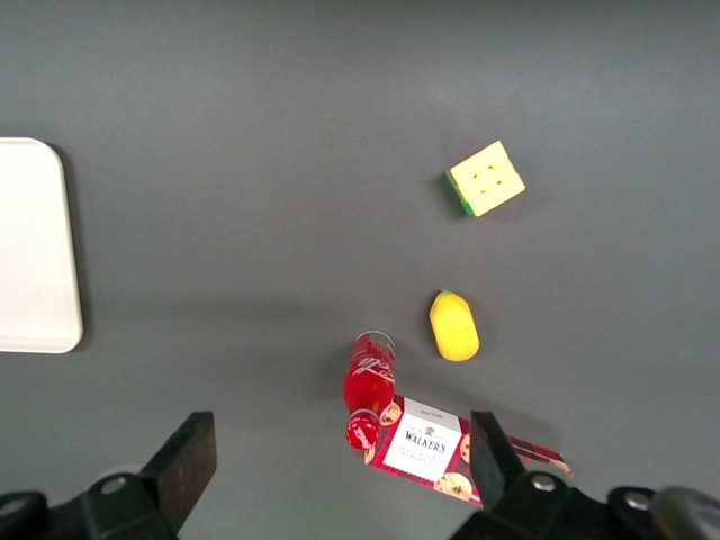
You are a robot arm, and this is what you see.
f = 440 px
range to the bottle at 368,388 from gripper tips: 256 mm
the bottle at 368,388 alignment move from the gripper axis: right 11 mm, down 88 mm
